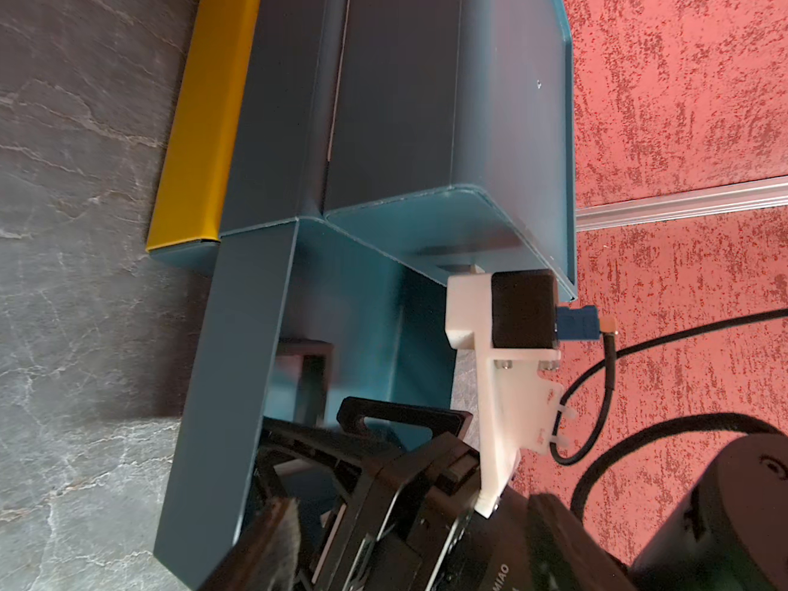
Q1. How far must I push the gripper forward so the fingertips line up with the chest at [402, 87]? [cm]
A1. 11.5

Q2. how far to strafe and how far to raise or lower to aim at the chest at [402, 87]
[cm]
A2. 0.4 to the left / 8.2 up

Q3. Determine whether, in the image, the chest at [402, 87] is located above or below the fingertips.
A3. above

